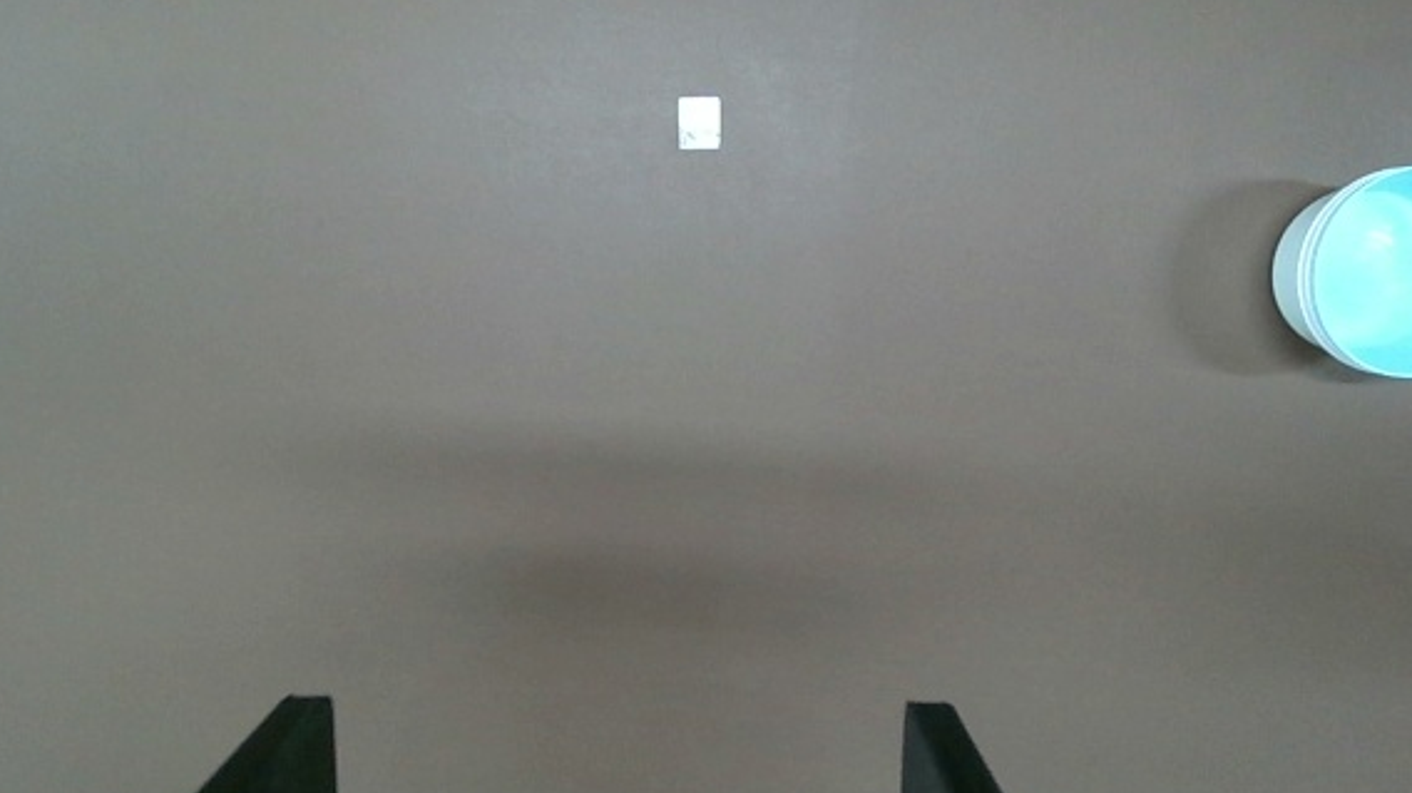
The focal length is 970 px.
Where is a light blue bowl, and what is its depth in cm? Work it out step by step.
Location: (1375, 257)
Opposite edges: (1372, 175), (1372, 371)
Apparent size = 371 - 175 = 196 px
True size ≈ 11.2 cm
Depth = focal length × true size / apparent size = 970 × 11.2 / 196 = 55.4 cm
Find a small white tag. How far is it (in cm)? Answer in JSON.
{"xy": [694, 110], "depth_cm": 57.4}
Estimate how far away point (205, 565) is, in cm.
60.1
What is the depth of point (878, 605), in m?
0.606
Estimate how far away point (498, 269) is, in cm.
58.3
